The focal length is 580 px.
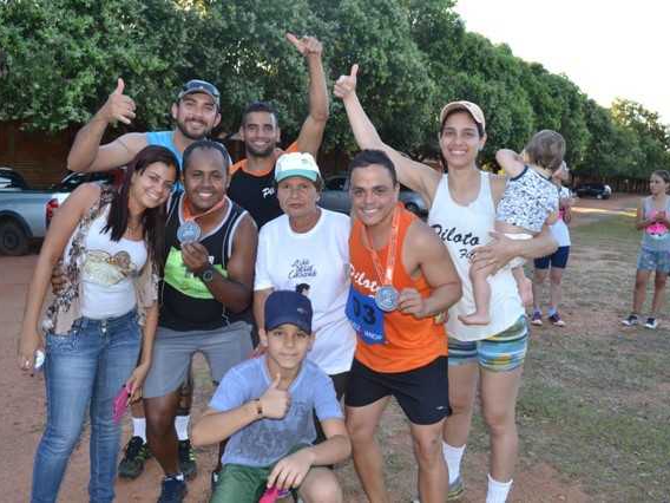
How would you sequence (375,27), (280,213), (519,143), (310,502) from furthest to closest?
(519,143) → (375,27) → (280,213) → (310,502)

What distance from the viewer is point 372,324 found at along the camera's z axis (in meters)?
3.00

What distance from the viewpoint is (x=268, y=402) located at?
8.47ft

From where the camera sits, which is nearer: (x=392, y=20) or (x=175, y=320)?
(x=175, y=320)

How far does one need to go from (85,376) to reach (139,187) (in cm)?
99

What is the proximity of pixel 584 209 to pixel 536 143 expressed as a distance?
41.7 m

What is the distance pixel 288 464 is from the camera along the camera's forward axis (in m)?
2.56

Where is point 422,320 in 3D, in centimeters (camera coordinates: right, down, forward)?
(46, 36, 304)

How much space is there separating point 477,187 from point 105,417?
2395 millimetres

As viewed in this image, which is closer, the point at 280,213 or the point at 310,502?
the point at 310,502

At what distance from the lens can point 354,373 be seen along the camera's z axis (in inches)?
126

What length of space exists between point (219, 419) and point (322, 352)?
2.51 feet

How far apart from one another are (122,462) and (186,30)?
11.9 metres

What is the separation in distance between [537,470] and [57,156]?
20.5m

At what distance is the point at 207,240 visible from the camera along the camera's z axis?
127 inches

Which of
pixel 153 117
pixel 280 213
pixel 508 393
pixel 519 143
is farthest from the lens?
pixel 519 143

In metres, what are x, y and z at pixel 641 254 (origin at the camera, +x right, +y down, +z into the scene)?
(4.37, 0.04, 8.34)

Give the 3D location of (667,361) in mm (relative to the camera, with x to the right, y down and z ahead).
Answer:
(3849, 1278, 6774)

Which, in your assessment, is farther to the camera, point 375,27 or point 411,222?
point 375,27

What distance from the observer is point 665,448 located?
178 inches

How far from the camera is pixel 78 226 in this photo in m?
2.94

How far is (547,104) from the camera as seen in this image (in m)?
38.4

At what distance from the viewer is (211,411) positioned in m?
2.70
